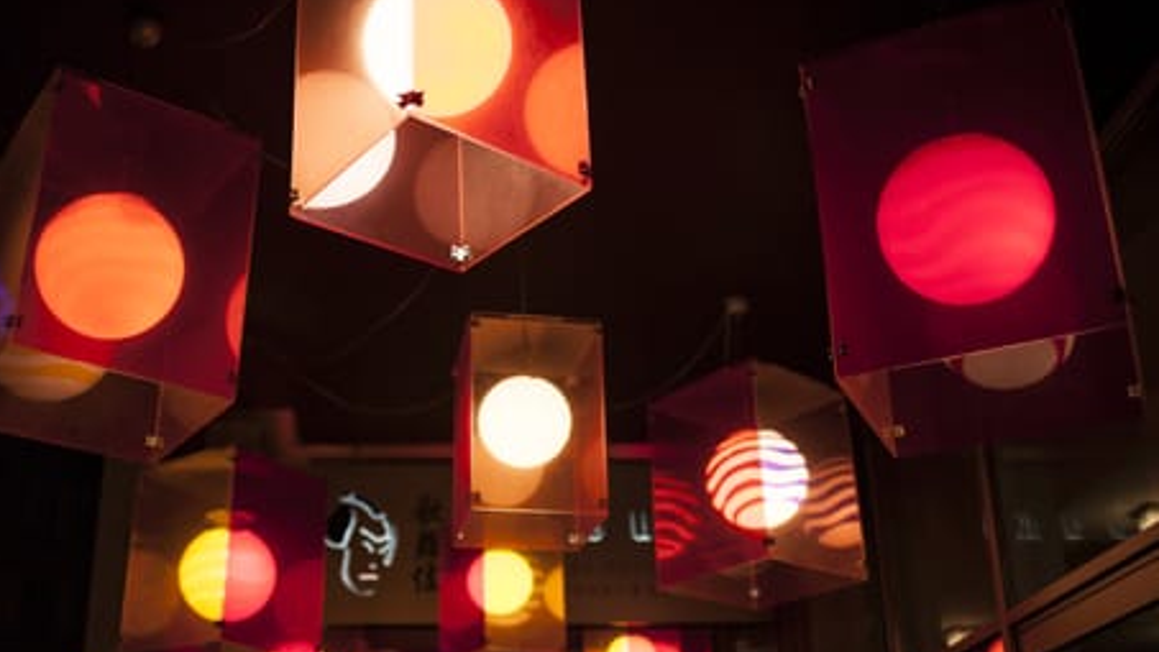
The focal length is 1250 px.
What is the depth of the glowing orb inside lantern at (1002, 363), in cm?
252.1
